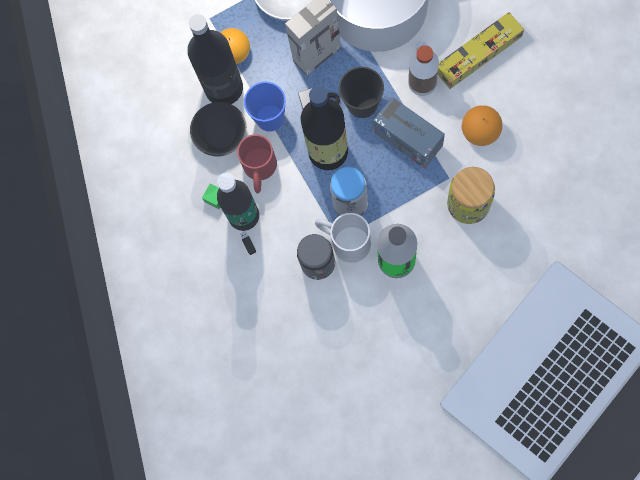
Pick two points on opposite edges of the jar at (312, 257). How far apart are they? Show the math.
Physical size ≈ 6.2 cm
Edges: (299, 262), (332, 251)
Size in pixels = √((332 - 299)² + (262 - 251)²) = 35 px
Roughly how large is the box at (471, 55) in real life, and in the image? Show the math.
Physical size ≈ 18.1 cm
Edges: (441, 78), (517, 22)
Size in pixels = √((517 - 441)² + (78 - 22)²) = 94 px
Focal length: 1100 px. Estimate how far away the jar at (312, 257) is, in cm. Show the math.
Distance = focal length × physical size / size in pixels = 1100 × 6.2 / 35 = 194.9 cm
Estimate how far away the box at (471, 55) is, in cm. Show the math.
Distance = focal length × physical size / size in pixels = 1100 × 18.1 / 94 = 211.8 cm
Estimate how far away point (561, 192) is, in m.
2.044
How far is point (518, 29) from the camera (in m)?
2.083
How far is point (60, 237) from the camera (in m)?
1.837
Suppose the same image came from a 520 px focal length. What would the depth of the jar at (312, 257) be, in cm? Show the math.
Distance = focal length × physical size / size in pixels = 520 × 6.2 / 35 = 92.1 cm
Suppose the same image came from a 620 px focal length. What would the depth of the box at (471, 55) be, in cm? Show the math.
Distance = focal length × physical size / size in pixels = 620 × 18.1 / 94 = 119.4 cm
